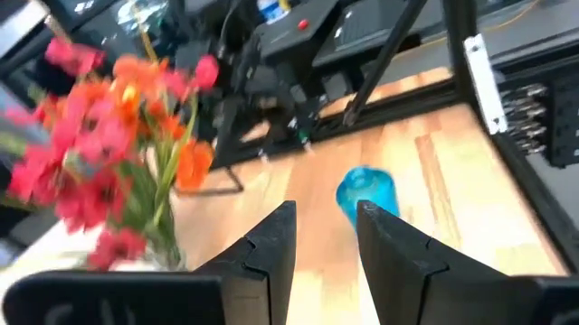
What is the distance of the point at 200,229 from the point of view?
0.565 m

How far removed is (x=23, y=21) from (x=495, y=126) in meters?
4.295

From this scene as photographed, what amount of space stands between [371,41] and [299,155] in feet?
1.300

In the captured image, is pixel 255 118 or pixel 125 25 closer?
pixel 255 118

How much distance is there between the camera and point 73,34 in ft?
11.445

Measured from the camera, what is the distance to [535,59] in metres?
0.489

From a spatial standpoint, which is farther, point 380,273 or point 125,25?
point 125,25

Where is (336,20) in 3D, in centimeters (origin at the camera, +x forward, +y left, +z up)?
(103.8, -15.7, 51.9)

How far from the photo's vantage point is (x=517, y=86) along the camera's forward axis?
0.478 meters

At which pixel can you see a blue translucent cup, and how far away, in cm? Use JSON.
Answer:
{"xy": [366, 191], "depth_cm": 32.4}

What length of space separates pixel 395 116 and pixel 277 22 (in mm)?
888

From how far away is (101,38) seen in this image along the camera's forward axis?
351.6 centimetres

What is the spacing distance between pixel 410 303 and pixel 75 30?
4600 millimetres

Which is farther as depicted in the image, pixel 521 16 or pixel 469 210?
pixel 521 16

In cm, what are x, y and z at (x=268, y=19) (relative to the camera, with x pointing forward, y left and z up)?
(128.9, 10.5, 64.8)

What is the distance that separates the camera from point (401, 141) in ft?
1.676

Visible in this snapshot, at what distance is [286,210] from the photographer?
96mm

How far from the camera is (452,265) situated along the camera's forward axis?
0.196 feet
